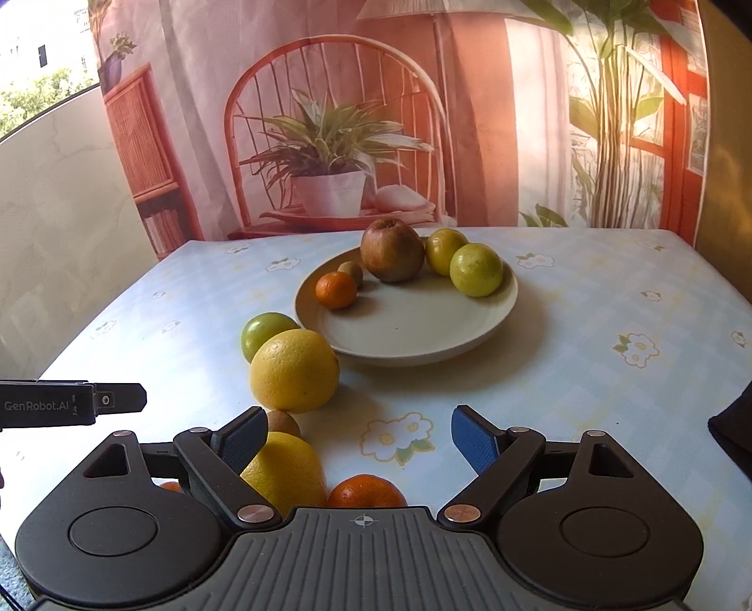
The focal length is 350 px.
> How wide is the large yellow citrus seen at 296,368 from the gripper's point of view (meters)?
about 0.058 m
> Which is further off, the beige oval plate seen at 421,321 or the large yellow citrus seen at 296,368?
the beige oval plate
> How wide does the red apple seen at 393,253 measure (meters)?
about 0.062 m
